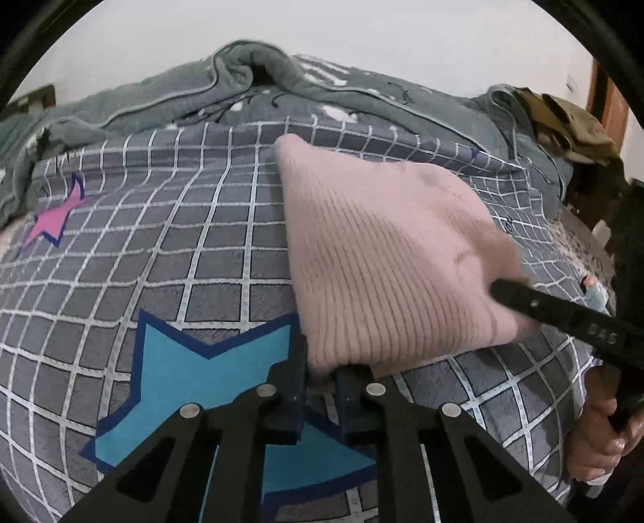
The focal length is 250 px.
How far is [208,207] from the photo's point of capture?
9.16 inches

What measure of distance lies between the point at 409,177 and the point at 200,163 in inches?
11.30

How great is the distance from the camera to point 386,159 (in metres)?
0.38

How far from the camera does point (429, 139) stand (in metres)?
0.34

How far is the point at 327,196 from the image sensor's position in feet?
0.54

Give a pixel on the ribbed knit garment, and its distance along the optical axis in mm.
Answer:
(386, 257), 132 mm

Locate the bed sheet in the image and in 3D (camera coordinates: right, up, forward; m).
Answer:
(169, 257), at (-0.122, 0.018, 0.176)

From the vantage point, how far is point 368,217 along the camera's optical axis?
0.15m

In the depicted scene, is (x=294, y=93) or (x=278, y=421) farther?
(x=294, y=93)

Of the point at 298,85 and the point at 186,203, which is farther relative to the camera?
the point at 298,85

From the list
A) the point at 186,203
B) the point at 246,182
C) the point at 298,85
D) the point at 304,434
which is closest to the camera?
the point at 304,434

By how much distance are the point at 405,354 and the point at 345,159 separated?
0.21 metres

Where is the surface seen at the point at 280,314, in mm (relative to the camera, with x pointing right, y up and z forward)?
(-24, -22, 154)

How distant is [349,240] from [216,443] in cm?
11.8

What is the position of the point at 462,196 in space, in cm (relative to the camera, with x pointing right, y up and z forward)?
(14.4, 8.3, 20.8)

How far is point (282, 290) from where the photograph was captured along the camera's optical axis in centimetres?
16.9

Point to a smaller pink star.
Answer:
[54, 221]

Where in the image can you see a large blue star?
(192, 374)

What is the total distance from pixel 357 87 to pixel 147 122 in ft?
1.17

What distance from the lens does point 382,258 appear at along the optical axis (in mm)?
131

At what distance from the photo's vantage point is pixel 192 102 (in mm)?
278

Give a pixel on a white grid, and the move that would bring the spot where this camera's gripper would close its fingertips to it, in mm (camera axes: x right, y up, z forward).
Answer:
[192,249], offset (-104, 60, 57)
